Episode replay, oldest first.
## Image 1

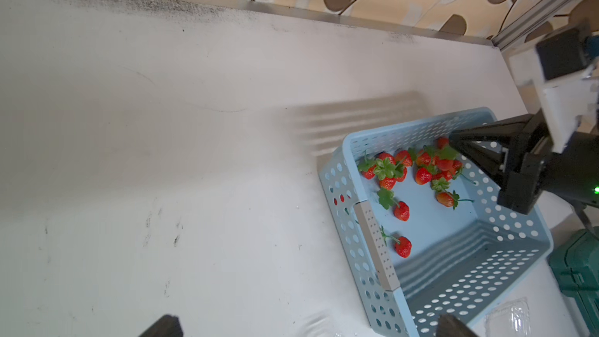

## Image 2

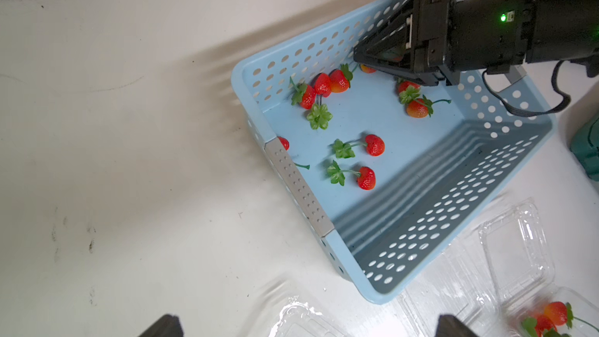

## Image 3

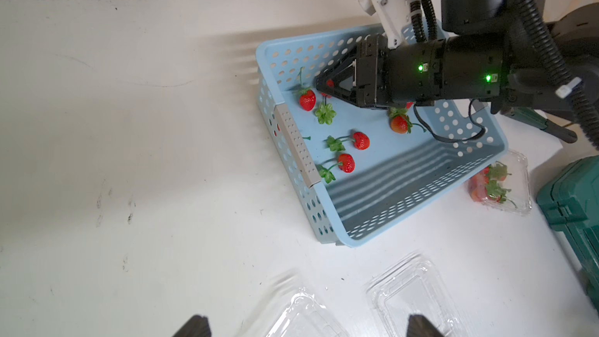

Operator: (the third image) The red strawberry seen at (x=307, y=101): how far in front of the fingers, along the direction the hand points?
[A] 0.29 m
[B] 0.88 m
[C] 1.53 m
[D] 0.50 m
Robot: A
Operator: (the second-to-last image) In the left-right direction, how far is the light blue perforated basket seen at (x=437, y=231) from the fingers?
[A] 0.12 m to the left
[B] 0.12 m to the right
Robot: B
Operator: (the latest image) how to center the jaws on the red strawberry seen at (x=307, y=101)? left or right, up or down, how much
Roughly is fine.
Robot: 0.00 m to the left, 0.02 m up
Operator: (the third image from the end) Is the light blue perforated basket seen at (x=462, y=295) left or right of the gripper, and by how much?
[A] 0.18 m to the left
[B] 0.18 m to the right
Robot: B
